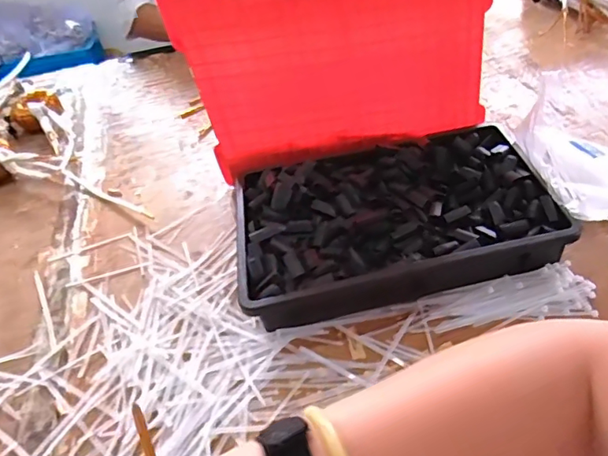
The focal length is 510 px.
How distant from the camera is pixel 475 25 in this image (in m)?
0.607

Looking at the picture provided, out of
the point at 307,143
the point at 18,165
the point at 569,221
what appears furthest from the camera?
the point at 18,165

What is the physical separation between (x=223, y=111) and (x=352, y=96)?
0.169m

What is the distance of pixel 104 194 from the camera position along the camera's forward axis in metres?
0.817

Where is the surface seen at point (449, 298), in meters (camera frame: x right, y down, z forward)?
(0.161, 0.077, 0.539)

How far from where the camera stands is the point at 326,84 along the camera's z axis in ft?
2.179

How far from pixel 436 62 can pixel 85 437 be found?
570mm

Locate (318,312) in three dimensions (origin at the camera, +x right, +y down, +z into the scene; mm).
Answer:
(18, 88, 535)

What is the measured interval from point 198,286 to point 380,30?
0.382m

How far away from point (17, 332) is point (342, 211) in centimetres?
38.6

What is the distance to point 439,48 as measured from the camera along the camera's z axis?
0.632 metres

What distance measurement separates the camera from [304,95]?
67.1 cm

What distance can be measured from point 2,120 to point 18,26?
177.0 cm

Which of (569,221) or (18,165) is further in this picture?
(18,165)

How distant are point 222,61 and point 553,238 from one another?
437 millimetres

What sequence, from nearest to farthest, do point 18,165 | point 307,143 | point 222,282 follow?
point 222,282 < point 307,143 < point 18,165

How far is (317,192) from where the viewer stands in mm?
644

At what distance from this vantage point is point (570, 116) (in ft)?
2.494

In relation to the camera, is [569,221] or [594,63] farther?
[594,63]

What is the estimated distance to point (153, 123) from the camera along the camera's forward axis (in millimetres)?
975

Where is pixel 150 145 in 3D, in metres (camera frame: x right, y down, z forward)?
(-0.251, -0.140, 0.916)

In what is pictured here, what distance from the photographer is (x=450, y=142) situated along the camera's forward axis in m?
0.653

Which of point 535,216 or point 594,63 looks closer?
point 535,216
